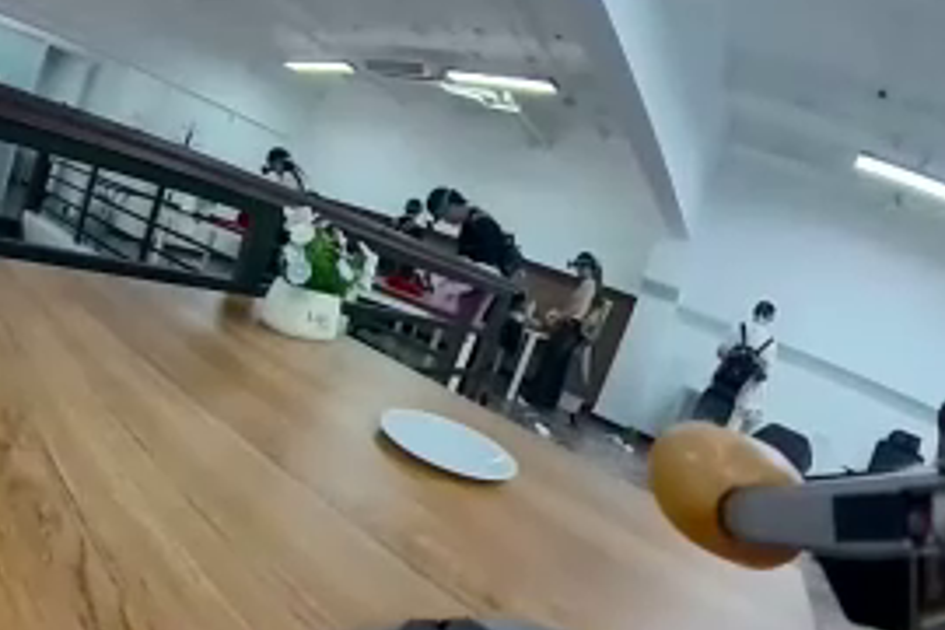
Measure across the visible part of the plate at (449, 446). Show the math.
Real span: about 14.9 cm
Edges: (384, 419), (515, 477)
Apparent span = sqrt((515 - 384)^2 + (477 - 419)^2) = 143 px
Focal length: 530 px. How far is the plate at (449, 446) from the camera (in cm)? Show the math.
Depth = focal length * real span / apparent span = 530 * 14.9 / 143 = 55.2 cm
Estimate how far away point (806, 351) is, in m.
4.207
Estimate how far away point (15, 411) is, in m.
0.300
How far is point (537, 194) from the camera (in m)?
5.383
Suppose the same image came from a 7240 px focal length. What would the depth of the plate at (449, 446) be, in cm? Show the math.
Depth = focal length * real span / apparent span = 7240 * 14.9 / 143 = 754.4 cm
